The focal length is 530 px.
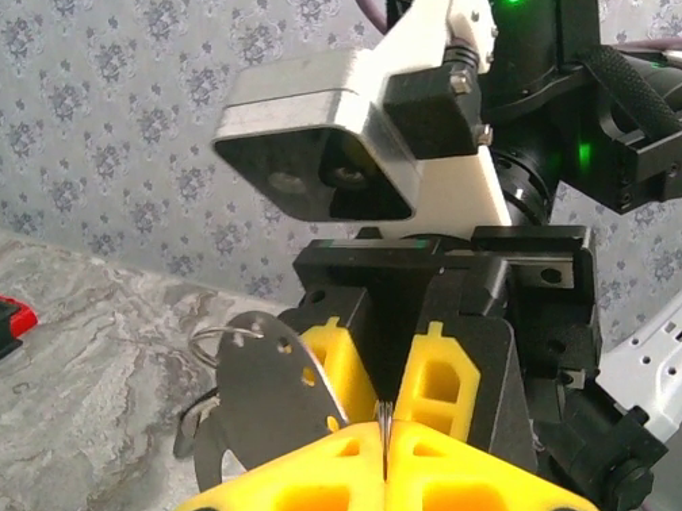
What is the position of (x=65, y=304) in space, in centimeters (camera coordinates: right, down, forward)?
(-29.8, 5.4, 59.1)

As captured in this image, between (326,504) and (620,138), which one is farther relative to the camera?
(620,138)

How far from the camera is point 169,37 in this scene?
64.9 cm

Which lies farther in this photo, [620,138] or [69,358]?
[69,358]

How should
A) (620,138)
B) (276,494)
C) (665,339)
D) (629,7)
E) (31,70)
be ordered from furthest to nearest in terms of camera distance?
(31,70)
(629,7)
(665,339)
(620,138)
(276,494)

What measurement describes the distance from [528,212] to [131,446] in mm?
388

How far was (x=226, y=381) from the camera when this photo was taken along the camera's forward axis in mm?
154

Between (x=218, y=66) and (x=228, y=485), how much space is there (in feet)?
2.144

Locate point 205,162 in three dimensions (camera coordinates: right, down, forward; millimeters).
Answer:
(-177, -121, 707)

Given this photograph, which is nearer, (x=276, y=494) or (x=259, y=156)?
(x=276, y=494)

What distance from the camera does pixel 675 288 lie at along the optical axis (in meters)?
0.674

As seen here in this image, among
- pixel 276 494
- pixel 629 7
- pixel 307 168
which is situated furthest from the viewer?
pixel 629 7

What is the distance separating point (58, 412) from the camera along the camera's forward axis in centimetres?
46.0

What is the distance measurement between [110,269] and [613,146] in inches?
24.08

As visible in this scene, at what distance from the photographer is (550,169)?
219 millimetres

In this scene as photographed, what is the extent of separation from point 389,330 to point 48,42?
690mm

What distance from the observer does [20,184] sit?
75.8cm

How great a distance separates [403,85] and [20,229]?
2.683 ft

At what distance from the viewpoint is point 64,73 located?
2.250 ft

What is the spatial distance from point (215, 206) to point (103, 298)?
0.623ft

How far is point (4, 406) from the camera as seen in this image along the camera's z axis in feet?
1.492

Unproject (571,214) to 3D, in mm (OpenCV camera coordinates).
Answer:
(292, -52, 653)

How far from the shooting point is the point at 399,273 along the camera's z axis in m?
0.156
